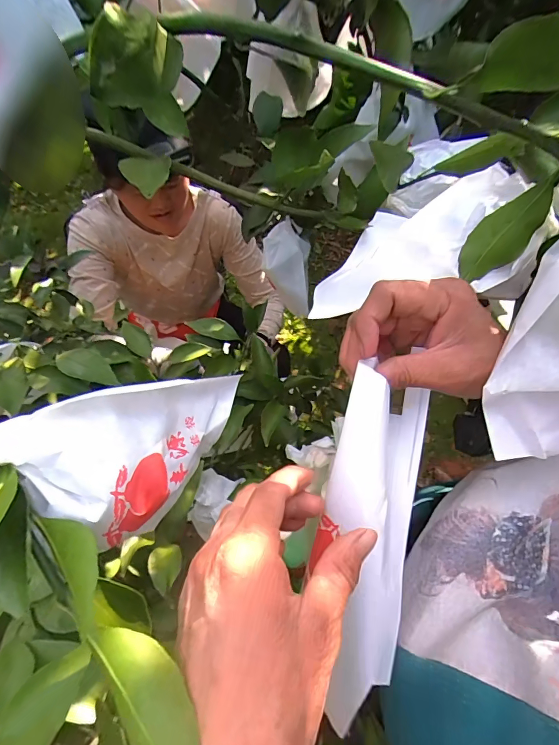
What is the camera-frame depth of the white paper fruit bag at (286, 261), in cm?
60.2
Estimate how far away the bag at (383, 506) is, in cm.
24.3
